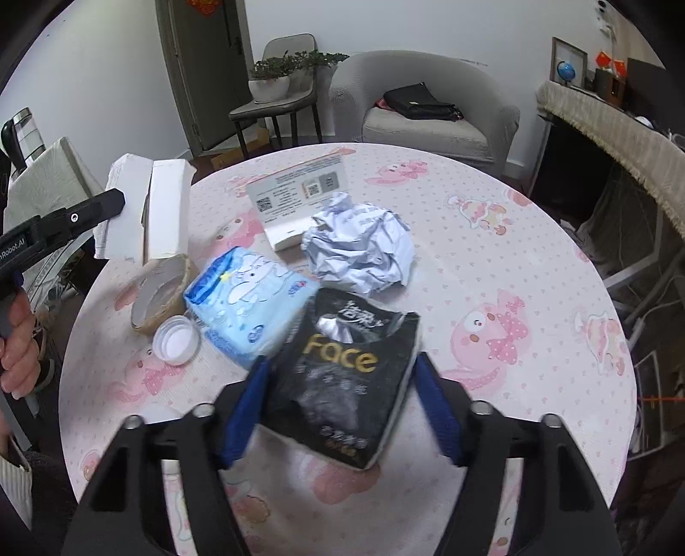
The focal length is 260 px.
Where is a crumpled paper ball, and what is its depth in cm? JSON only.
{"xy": [359, 252], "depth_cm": 13.2}
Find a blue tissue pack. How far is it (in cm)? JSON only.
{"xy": [252, 304], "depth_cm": 13.6}
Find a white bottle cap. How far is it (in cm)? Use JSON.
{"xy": [177, 340], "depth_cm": 13.8}
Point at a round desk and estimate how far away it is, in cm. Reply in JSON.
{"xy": [492, 265], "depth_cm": 16.2}
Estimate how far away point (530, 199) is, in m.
1.101
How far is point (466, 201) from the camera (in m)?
0.213
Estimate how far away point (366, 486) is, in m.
0.090
